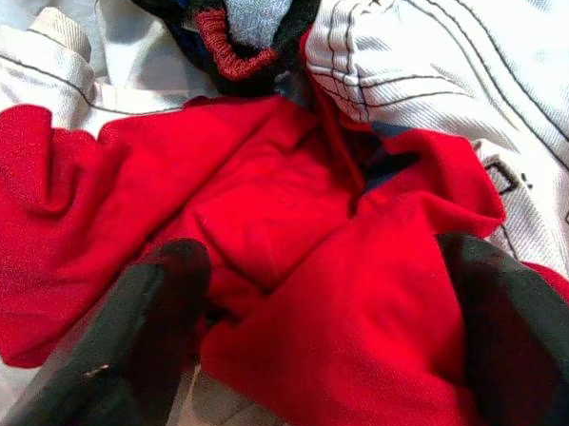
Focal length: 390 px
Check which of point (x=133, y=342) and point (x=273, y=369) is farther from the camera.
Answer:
Checking point (x=133, y=342) against point (x=273, y=369), the farther from the camera turns out to be point (x=273, y=369).
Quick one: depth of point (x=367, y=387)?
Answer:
The image puts point (x=367, y=387) at a depth of 7.1 cm.
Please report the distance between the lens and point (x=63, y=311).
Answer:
In camera coordinates, point (x=63, y=311) has a depth of 10.1 cm.
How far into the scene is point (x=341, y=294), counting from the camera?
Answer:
The camera sees point (x=341, y=294) at a depth of 7.9 cm.
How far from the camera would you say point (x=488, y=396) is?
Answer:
The depth of point (x=488, y=396) is 7.1 cm.
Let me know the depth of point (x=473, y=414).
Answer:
Point (x=473, y=414) appears at a camera distance of 7.2 cm.
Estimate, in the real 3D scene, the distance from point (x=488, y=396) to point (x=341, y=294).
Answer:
In the real scene, point (x=488, y=396) and point (x=341, y=294) are separated by 3.3 cm, point to point.
